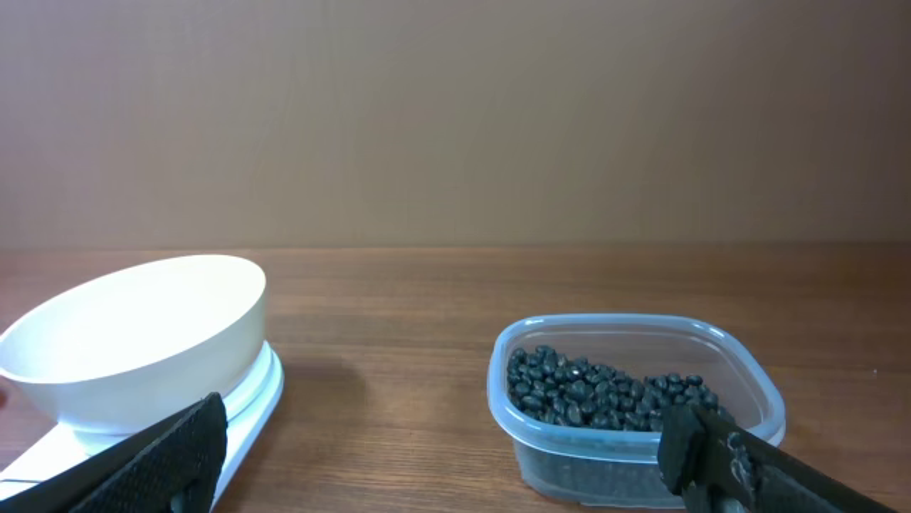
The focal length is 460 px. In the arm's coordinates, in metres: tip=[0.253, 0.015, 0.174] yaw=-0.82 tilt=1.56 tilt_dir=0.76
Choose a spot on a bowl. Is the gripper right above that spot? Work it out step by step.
Bowl: pixel (144, 341)
Spot straight below the gripper: below the picture
Gap right in the picture ≈ -0.256 m
Gap up in the picture ≈ 0.230 m
Picture right, in the arm's axes = (cos(yaw), sin(yaw)) = (cos(-0.82), sin(-0.82)) = (0.682, -0.731)
Picture up, in the arm's axes = (-sin(yaw), cos(yaw)) = (0.731, 0.682)
Move = gap right × picture right + gap up × picture up = -0.256 × (0.682, -0.731) + 0.230 × (0.731, 0.682) = (-0.006, 0.344) m
Target = tip + move = (0.253, 0.015) + (-0.006, 0.344) = (0.247, 0.359) m
Distance to move = √((-0.006)² + 0.344²) = 0.344 m
Lined up (within 0.02 m)? 0.344 ≥ 0.02, so no
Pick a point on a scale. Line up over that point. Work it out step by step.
Scale: pixel (64, 448)
Spot straight below the gripper: below the picture
Gap right in the picture ≈ -0.278 m
Gap up in the picture ≈ 0.155 m
Picture right, in the arm's axes = (cos(yaw), sin(yaw)) = (cos(-0.82), sin(-0.82)) = (0.682, -0.731)
Picture up, in the arm's axes = (-sin(yaw), cos(yaw)) = (0.731, 0.682)
Move = gap right × picture right + gap up × picture up = -0.278 × (0.682, -0.731) + 0.155 × (0.731, 0.682) = (-0.076, 0.309) m
Target = tip + move = (0.253, 0.015) + (-0.076, 0.309) = (0.177, 0.324) m
Distance to move = √((-0.076)² + 0.309²) = 0.318 m
Lined up already (within 0.02 m)? 0.318 ≥ 0.02, so no
